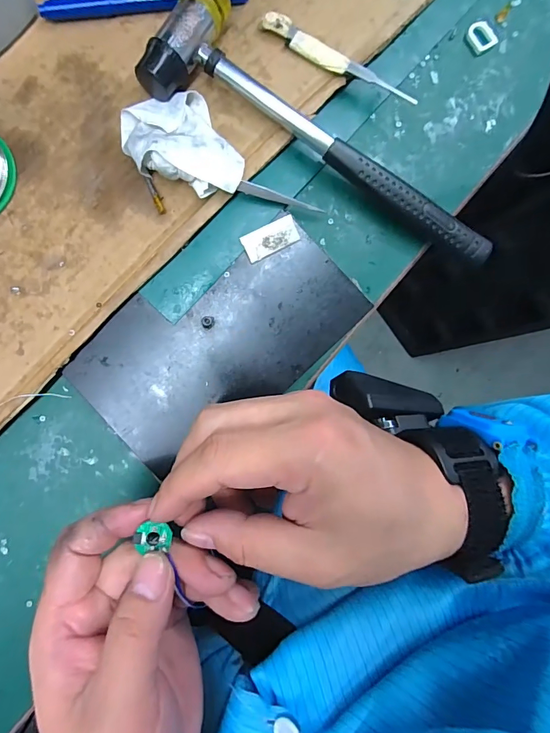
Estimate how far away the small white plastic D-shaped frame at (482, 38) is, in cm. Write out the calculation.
Edges: (472, 23), (489, 50)
Real span ≈ 2.3 cm
Apparent span = √((489 - 472)² + (50 - 23)²) = 32 px
Focal length ≈ 400 px
Depth = focal length × real span / apparent span = 400 × 2.3 / 32 = 28.7 cm
